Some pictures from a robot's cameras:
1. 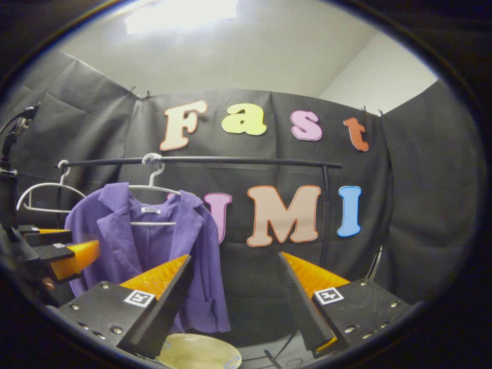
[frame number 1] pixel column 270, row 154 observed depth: 774 mm.
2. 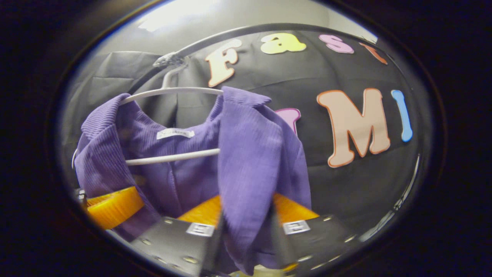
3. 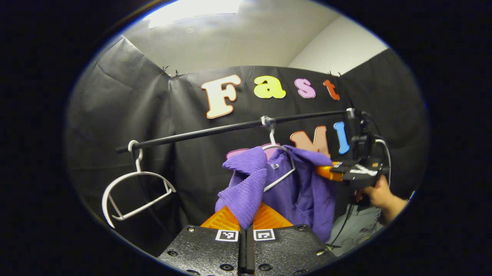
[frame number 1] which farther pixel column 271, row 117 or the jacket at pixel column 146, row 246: Pixel column 271, row 117.
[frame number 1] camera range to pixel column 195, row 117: 822 mm.
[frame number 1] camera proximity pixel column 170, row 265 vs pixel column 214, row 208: Pixel column 170, row 265.
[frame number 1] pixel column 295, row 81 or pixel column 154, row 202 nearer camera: Pixel column 154, row 202.
